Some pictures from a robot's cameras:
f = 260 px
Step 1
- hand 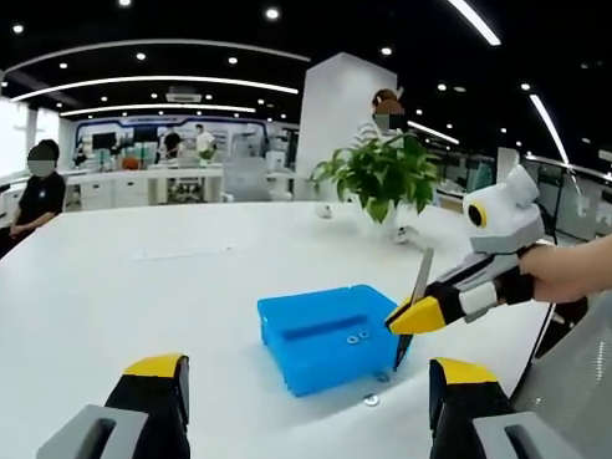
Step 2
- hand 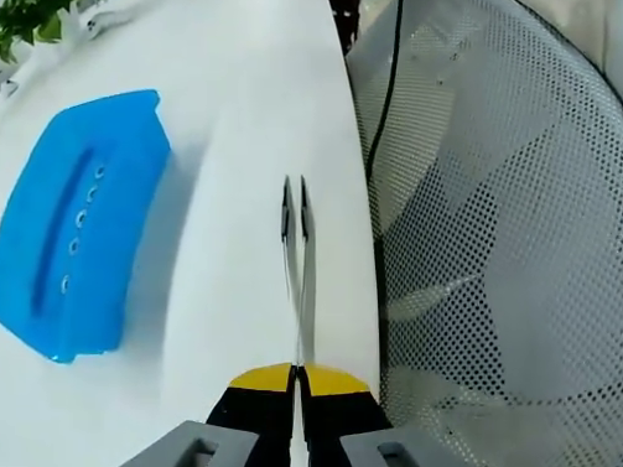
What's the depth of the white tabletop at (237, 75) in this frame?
8.5 in
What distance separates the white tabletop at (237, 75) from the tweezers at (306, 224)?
6.9 in
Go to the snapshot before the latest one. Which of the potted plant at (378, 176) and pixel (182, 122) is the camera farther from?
pixel (182, 122)
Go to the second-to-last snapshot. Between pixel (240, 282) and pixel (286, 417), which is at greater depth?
pixel (240, 282)
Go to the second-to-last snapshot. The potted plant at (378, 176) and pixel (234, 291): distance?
18.6 in
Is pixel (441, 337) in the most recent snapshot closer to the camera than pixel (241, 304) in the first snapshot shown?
yes
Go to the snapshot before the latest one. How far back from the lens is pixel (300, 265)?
22.0 in
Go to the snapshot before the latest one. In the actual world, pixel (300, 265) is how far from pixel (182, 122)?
211.1 in
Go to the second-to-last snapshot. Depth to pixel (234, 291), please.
16.6 in
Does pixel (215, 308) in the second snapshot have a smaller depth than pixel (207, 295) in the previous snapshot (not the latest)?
yes
